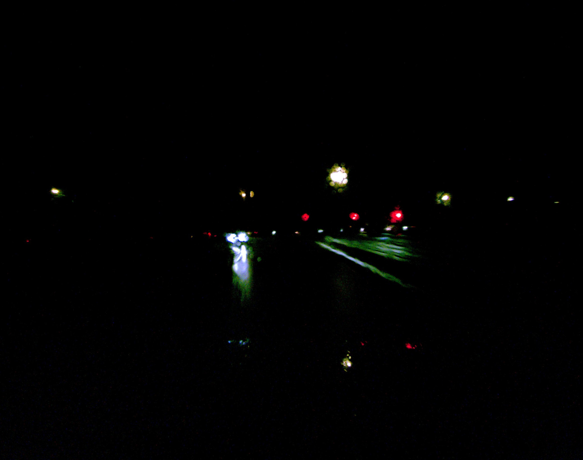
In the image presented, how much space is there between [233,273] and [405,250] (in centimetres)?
635

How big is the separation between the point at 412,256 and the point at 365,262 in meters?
3.26

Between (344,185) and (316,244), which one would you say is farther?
(316,244)

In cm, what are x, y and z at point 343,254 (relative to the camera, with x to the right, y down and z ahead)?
(273, 117, 1101)

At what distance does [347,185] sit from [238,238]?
14301 millimetres

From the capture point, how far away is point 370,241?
305 inches

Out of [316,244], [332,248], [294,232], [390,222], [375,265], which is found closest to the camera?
[375,265]

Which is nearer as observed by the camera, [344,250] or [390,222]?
[344,250]

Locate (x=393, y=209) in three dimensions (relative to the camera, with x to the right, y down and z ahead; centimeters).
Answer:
(1876, -428, 3830)

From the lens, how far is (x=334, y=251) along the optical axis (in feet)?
41.4

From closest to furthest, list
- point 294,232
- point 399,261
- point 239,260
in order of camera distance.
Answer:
point 399,261, point 239,260, point 294,232

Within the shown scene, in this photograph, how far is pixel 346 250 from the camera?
11.9 m

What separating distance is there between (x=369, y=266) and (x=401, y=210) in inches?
1388

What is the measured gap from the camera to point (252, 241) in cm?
2763

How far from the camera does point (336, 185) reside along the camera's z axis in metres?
52.8

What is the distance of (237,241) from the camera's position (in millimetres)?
24505

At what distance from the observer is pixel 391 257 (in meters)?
6.23

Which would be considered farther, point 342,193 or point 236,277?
point 342,193

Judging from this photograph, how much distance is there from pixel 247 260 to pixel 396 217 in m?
34.6

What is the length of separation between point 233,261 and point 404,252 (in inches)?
349

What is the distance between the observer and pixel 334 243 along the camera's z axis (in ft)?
48.1

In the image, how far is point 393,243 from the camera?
5.96 meters

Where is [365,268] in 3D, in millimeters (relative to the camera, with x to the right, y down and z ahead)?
(2674, 1321, 7486)
